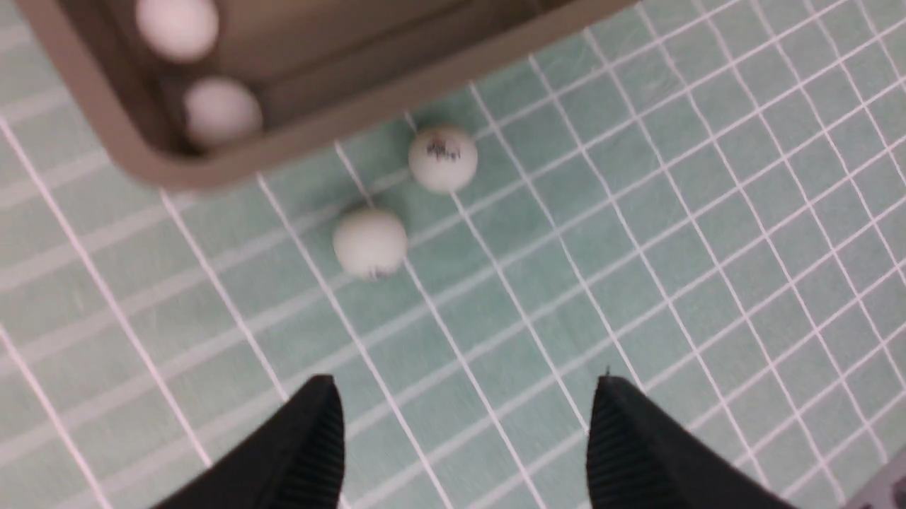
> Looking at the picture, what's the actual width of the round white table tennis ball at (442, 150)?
It measures about 0.038 meters.
